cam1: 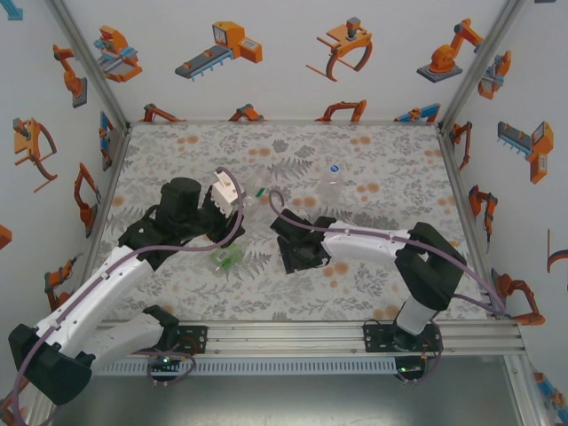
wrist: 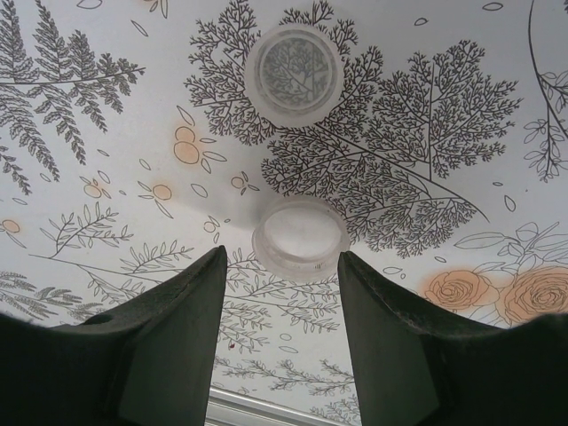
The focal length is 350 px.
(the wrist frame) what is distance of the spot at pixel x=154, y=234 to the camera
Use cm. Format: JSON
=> {"answer_cm": 17.1}
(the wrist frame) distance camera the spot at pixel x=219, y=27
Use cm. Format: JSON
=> {"answer_cm": 12.0}
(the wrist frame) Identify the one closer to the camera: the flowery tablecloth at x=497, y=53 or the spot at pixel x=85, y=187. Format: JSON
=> {"answer": "flowery tablecloth at x=497, y=53"}
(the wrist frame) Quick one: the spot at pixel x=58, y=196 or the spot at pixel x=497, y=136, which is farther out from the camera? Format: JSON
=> {"answer": "spot at pixel x=58, y=196"}
